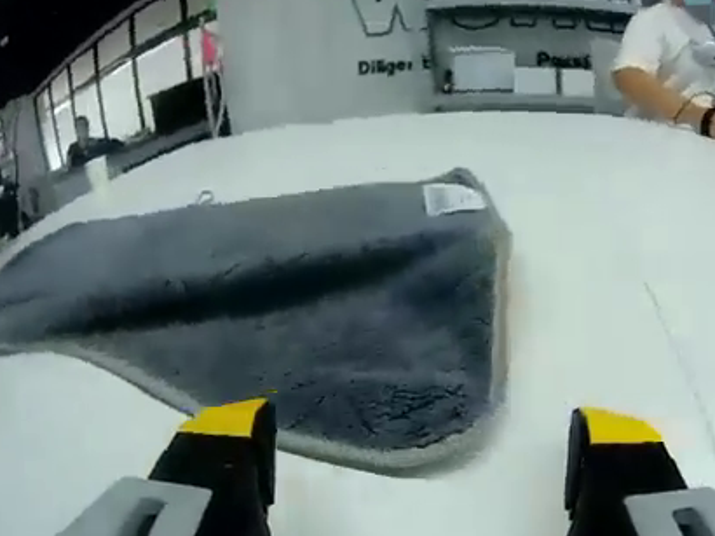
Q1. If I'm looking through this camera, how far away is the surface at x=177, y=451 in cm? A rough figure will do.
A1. about 8 centimeters

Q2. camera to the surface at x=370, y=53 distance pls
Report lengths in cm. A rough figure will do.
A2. about 237 centimeters

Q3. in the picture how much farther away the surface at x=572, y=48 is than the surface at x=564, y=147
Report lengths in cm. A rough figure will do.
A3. about 136 centimeters

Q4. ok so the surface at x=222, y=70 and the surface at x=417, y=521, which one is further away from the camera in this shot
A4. the surface at x=222, y=70

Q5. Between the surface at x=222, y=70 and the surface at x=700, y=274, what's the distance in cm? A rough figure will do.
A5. about 319 centimeters

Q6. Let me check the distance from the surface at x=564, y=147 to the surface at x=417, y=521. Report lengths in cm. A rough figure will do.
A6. about 56 centimeters

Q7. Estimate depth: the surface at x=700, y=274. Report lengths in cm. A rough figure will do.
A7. about 17 centimeters

